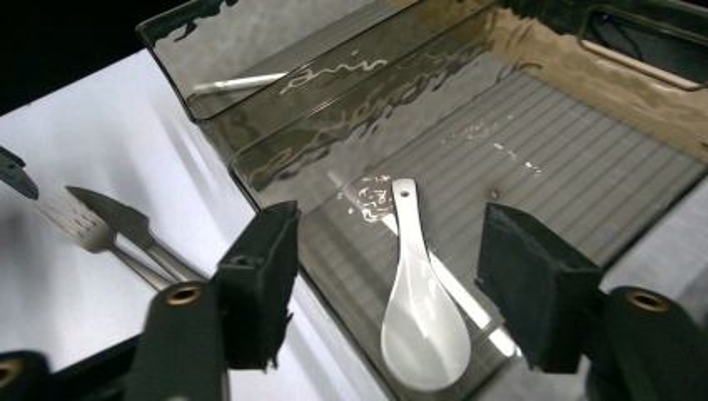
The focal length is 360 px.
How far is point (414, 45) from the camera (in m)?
0.265
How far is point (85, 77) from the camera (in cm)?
42.0
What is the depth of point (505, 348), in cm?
18.4
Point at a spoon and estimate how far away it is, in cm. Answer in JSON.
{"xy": [426, 348], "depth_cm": 17.6}
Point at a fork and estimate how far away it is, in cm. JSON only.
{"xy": [65, 211], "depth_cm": 29.4}
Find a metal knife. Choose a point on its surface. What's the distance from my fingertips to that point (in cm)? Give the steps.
Where the fingertips would meet: pixel (382, 221), depth ≈ 11.2 cm
Metal knife: pixel (126, 221), depth ≈ 27.6 cm
Ahead = object depth − fingertip depth = 27.6 − 11.2 = 16.4 cm
Right of the fingertips ≈ -18.2 cm
Down from the fingertips ≈ 1.0 cm
Straight-line distance = √(ahead² + right² + down²) = √(16.4² + (-18.2)² + 1.0²) = 24.5 cm
